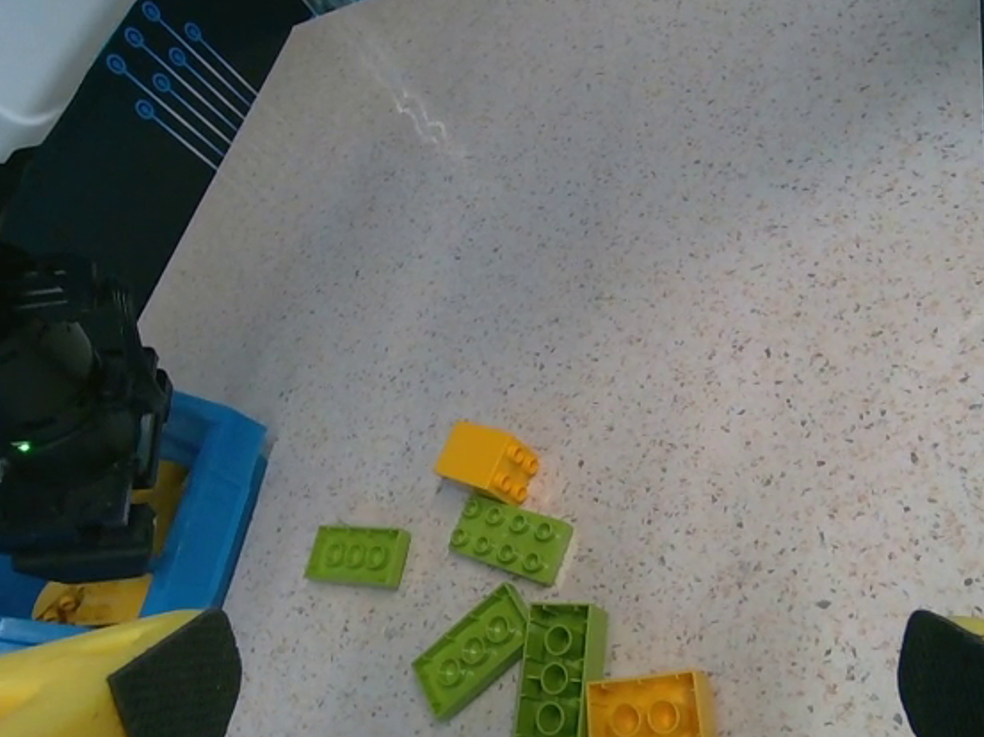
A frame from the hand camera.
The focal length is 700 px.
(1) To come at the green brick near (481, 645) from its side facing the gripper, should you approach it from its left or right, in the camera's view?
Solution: right
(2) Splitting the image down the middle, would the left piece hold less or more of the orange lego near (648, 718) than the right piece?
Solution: less
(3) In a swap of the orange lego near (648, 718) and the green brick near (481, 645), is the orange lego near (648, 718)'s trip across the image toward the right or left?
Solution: left
